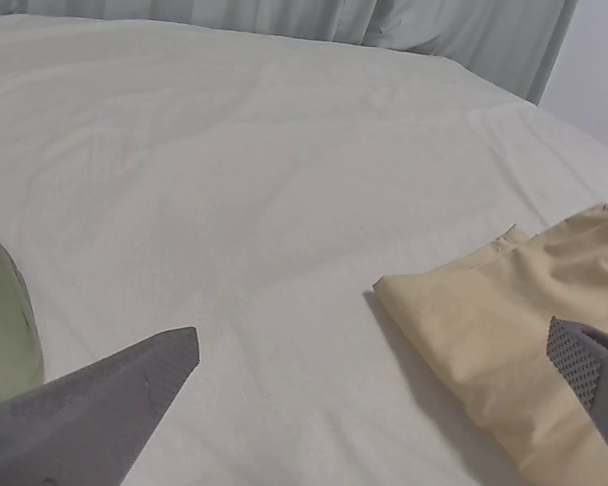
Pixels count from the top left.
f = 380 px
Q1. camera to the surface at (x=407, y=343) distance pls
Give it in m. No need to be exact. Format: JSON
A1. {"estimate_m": 0.29}

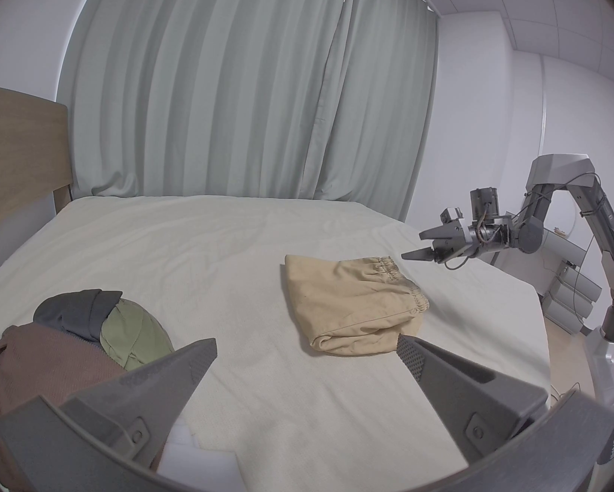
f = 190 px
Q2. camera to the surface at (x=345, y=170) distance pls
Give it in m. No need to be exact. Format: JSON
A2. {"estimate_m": 1.44}

